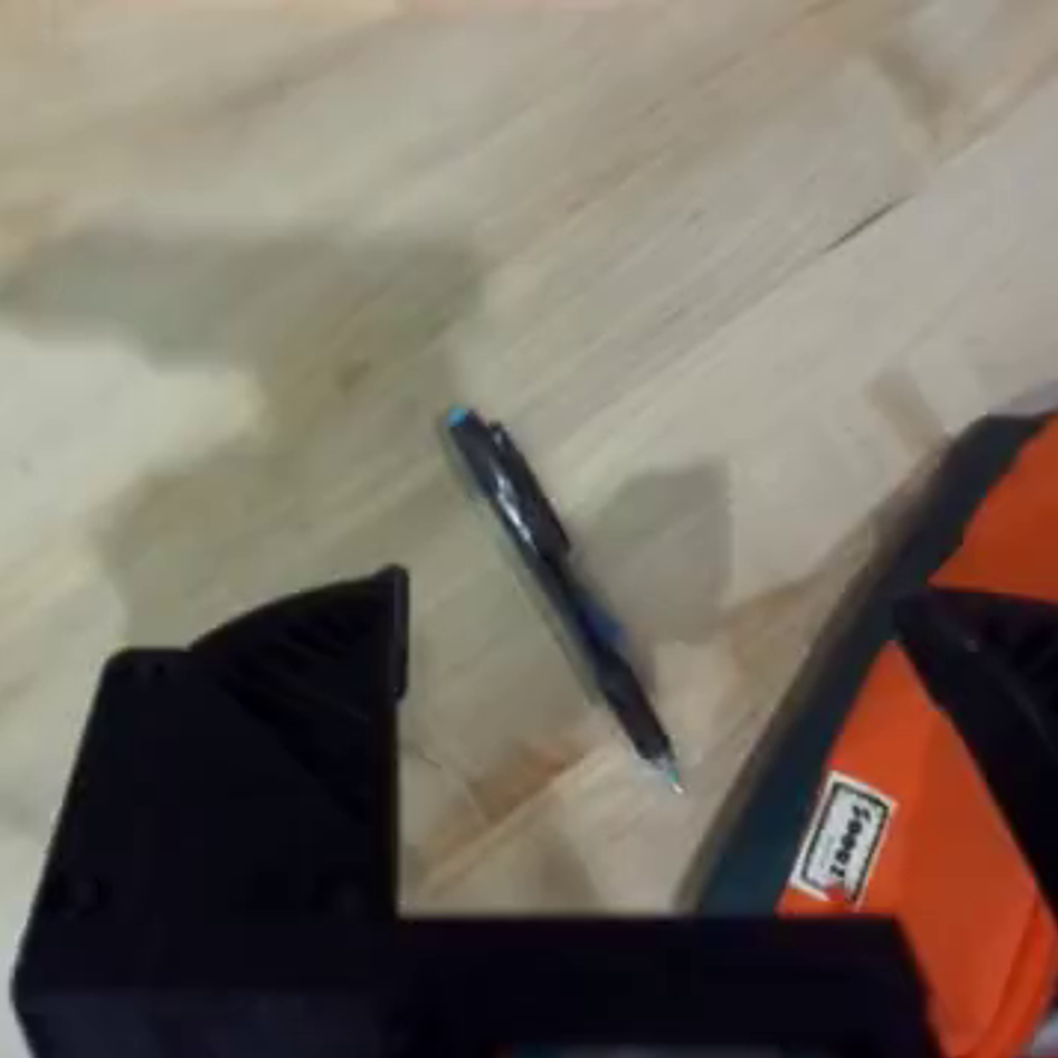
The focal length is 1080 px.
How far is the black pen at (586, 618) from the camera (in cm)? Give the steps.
Real span ≈ 14.2 cm
Edges: (461, 407), (680, 776)
Apparent span = sqrt((680 - 461)^2 + (776 - 407)^2) = 429 px
Distance = focal length * real span / apparent span = 1080 * 14.2 / 429 = 35.7 cm
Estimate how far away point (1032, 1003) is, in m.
0.28
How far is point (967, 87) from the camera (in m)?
0.36
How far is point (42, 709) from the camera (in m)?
0.32
